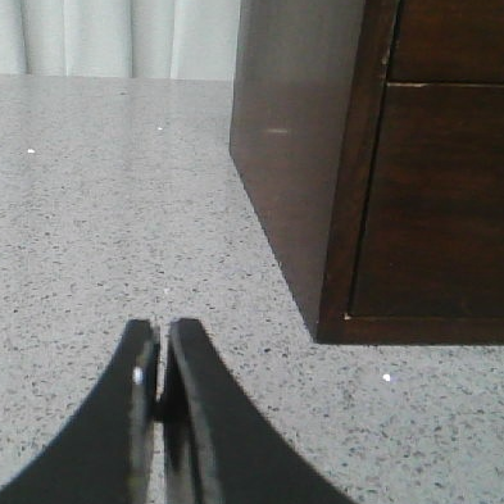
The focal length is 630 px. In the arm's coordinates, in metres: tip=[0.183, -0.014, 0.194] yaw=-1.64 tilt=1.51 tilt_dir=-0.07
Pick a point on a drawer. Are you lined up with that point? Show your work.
Drawer: pixel (470, 223)
Where the gripper would land if it went straight down: below the image
Error right in the image ≈ 0.126 m
Error up in the image ≈ 0.134 m
Image right, in the arm's axes = (cos(yaw), sin(yaw)) = (cos(-1.64), sin(-1.64)) = (-0.069, -0.998)
Image up, in the arm's axes = (-sin(yaw), cos(yaw)) = (0.998, -0.069)
Move = error right · image right + error up · image up = 0.126 · (-0.069, -0.998) + 0.134 · (0.998, -0.069) = (0.125, -0.135) m
New position = tip + move = (0.183, -0.014) + (0.125, -0.135) = (0.308, -0.149) m
Distance to move = √(0.125² + (-0.135)²) = 0.184 m
Lined up (within 0.02 m)? 0.184 ≥ 0.02, so no
